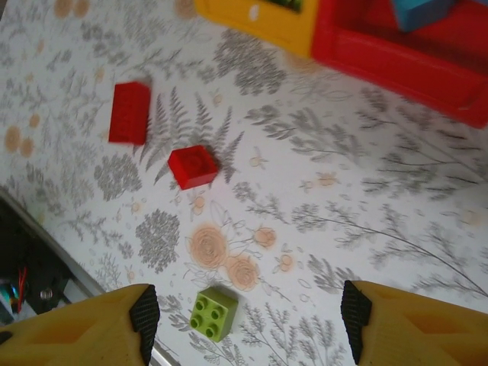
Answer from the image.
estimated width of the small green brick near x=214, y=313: 4cm
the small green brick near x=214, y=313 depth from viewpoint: 25cm
